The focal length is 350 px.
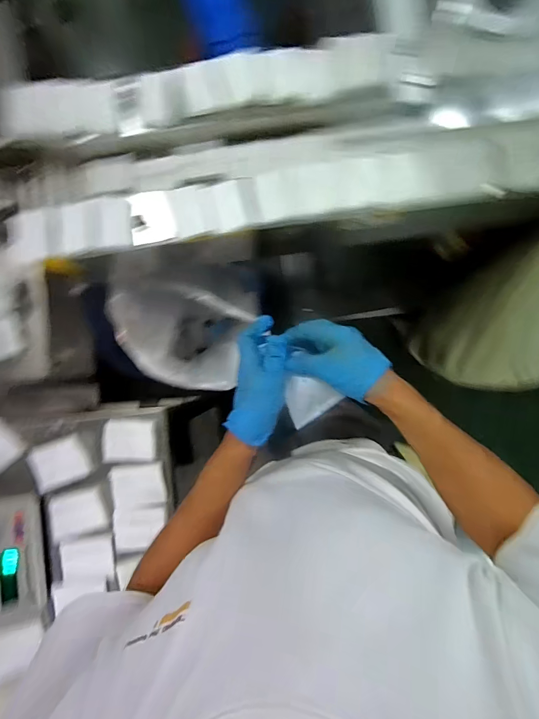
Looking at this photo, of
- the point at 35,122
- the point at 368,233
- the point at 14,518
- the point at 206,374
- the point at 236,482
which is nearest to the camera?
the point at 236,482

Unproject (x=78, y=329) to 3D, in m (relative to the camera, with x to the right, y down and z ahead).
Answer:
(-0.649, -0.103, 1.186)

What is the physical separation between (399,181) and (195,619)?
2.219 ft

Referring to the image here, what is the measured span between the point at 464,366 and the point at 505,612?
3.655 feet

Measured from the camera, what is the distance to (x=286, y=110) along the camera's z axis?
635 mm

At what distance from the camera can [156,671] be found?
0.717 feet

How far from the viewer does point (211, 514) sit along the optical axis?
1.387 feet

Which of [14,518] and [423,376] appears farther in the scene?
[423,376]

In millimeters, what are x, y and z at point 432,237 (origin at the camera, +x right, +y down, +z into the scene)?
(612, -458, 1315)

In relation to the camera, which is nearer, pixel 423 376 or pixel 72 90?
pixel 72 90

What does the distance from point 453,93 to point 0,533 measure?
98.3cm

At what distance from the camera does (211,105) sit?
62.4 centimetres

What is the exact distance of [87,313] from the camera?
1.185m

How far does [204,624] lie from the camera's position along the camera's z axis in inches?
9.26

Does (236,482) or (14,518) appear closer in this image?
(236,482)

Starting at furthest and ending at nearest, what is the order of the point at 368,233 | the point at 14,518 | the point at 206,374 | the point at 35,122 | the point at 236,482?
the point at 368,233 > the point at 206,374 > the point at 35,122 > the point at 14,518 > the point at 236,482

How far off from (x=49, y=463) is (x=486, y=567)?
64.2 cm

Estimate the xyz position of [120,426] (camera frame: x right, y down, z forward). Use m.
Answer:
(-0.257, 0.116, 0.602)

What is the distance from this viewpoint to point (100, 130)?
650 millimetres

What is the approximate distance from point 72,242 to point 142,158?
22.8 cm

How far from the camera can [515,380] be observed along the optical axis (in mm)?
1187

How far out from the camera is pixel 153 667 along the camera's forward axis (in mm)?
222

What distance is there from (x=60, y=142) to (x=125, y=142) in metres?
0.116
